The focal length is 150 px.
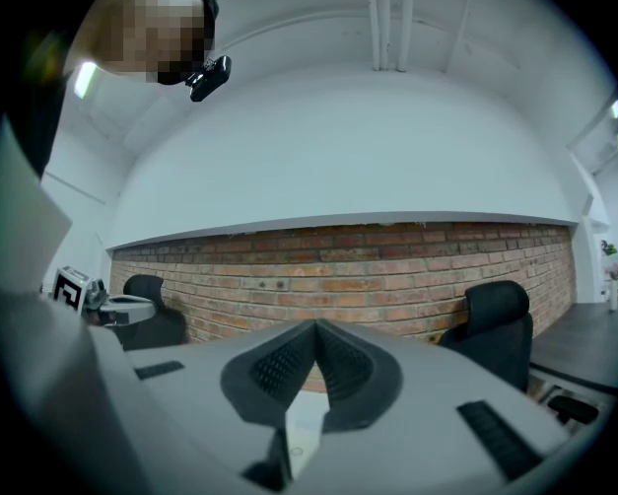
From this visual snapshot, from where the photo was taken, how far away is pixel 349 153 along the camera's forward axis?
521 mm

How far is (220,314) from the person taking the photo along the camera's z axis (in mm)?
634

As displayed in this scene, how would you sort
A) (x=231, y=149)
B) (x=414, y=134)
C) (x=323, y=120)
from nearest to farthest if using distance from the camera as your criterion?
(x=414, y=134)
(x=323, y=120)
(x=231, y=149)

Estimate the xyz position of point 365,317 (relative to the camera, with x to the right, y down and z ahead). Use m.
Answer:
(0.210, 0.263, 0.506)

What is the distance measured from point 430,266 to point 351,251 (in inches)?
13.12

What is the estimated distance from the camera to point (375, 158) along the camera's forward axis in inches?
19.45

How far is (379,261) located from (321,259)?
231mm

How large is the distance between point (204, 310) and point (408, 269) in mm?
983

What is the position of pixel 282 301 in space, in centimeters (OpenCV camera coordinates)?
(-11.0, 22.2, 58.8)

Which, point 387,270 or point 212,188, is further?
point 212,188

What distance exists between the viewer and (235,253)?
2.265ft

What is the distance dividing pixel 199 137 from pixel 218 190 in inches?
28.84

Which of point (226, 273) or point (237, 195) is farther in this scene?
point (226, 273)

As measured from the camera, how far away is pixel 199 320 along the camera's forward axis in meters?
0.650

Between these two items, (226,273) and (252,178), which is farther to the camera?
(226,273)

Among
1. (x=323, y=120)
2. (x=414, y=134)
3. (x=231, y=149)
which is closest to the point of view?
(x=414, y=134)

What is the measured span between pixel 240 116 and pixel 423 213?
4.011ft

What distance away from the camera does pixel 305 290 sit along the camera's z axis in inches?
22.82

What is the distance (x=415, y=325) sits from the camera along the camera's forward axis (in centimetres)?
45.2

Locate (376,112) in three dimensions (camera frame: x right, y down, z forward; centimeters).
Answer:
(34.1, -69.4, 55.8)

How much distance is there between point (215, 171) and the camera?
2.189 feet

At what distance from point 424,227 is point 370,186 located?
1.017 ft

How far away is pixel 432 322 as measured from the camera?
0.436 metres
